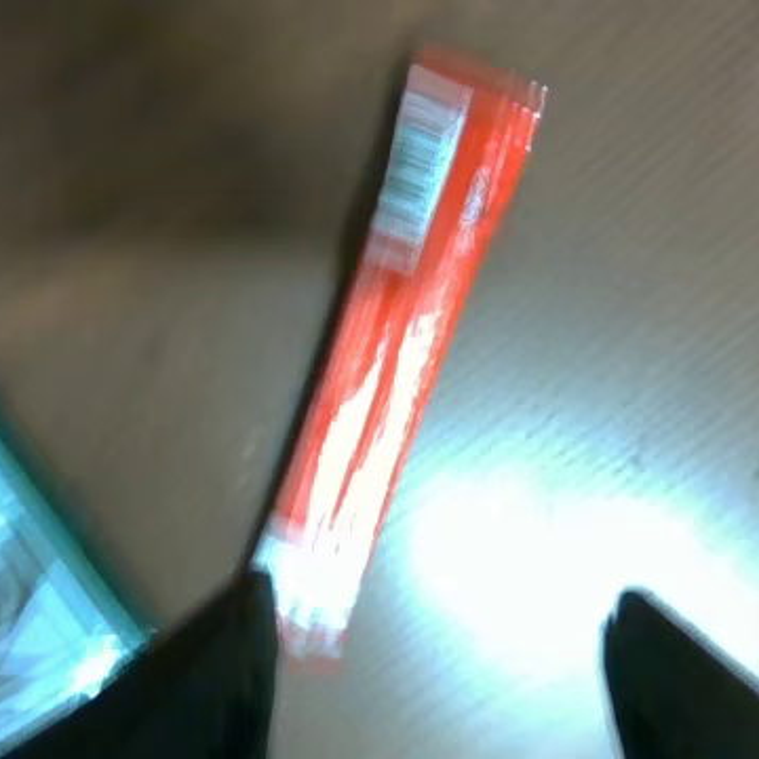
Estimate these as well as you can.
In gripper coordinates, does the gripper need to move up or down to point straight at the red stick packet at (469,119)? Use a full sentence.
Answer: For pointing at the red stick packet at (469,119), the required vertical shift in the gripper's own frame is up.
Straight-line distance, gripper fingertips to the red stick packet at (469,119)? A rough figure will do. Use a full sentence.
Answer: The separation between the fingertips and the red stick packet at (469,119) measures 12 cm.
